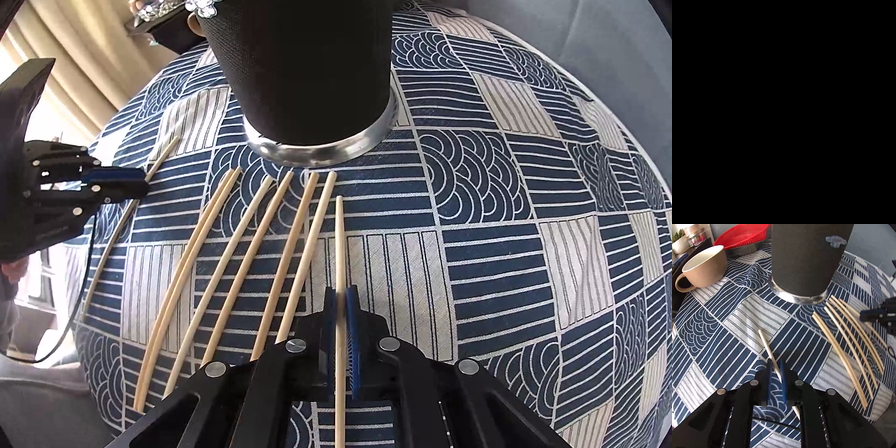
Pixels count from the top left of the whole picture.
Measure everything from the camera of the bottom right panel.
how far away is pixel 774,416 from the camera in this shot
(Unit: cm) 10.3 cm
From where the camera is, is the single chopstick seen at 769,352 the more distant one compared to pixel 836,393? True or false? True
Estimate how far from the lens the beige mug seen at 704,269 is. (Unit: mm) 118 mm
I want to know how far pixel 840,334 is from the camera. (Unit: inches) 6.1 in
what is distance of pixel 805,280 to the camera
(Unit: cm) 12.8 cm
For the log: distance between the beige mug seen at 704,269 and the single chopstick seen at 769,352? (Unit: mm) 179 mm
